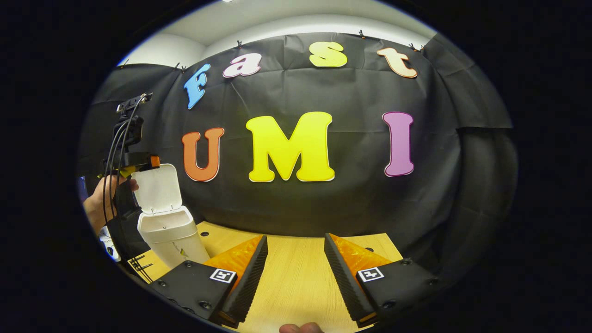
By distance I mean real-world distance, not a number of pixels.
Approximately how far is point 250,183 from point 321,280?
21.88 inches

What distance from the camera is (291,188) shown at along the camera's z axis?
0.624 m

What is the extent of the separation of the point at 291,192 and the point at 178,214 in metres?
0.486

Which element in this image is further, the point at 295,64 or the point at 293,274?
the point at 295,64

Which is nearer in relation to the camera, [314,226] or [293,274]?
[293,274]

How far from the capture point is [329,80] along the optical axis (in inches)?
21.65

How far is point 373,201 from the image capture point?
0.598 metres

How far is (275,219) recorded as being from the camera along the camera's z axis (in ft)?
2.249

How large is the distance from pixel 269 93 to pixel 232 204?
63.9 cm

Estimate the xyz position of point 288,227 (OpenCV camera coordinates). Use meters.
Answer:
(-0.048, 0.321, 0.696)

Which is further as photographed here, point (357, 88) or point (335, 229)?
point (335, 229)

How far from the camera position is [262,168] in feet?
2.057

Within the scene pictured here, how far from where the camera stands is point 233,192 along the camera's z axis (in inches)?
26.18

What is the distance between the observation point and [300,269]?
0.475m

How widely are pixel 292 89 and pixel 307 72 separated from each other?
130 millimetres

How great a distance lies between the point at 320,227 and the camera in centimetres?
67.8

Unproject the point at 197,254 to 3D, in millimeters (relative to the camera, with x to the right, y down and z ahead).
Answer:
(-336, 315, 332)

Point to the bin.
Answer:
(171,236)
